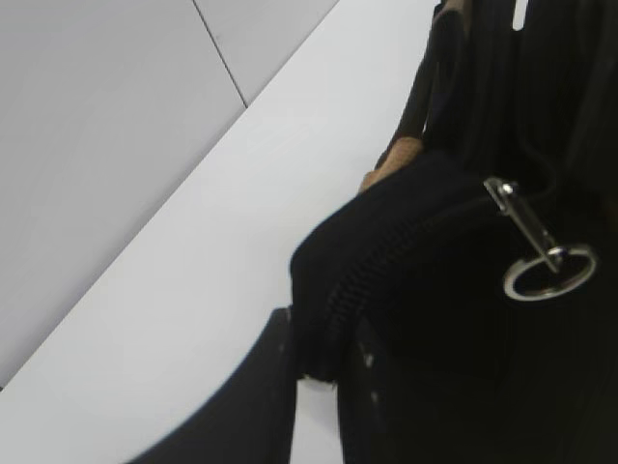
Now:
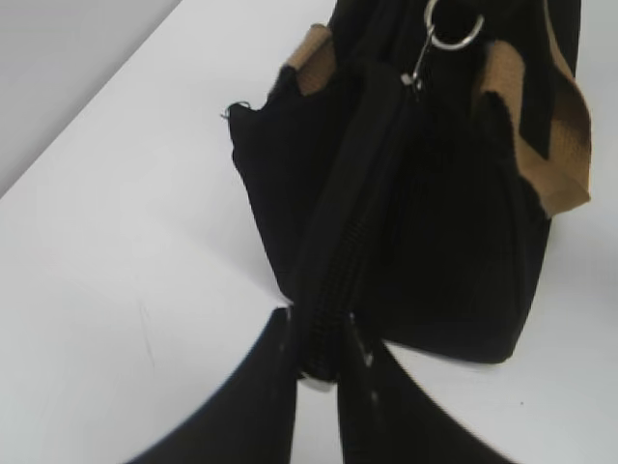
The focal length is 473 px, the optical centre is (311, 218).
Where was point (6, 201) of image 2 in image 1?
[46, 349]
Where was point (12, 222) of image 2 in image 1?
[50, 373]
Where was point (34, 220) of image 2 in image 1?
[74, 370]
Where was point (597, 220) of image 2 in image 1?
out of view
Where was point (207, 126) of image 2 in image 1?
[255, 256]
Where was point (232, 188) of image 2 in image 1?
hidden
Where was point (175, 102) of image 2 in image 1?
[222, 234]
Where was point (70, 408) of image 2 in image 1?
out of view
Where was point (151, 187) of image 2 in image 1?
[198, 325]
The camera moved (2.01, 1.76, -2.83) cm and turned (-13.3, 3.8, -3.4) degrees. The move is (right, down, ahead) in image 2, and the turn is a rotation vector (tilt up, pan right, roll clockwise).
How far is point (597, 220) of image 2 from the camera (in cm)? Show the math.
In image 1: out of view, so can't triangulate
Estimated depth ~ 30.7 cm
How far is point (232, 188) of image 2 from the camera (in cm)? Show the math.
In image 1: hidden, so can't triangulate
Estimated depth ~ 39.1 cm
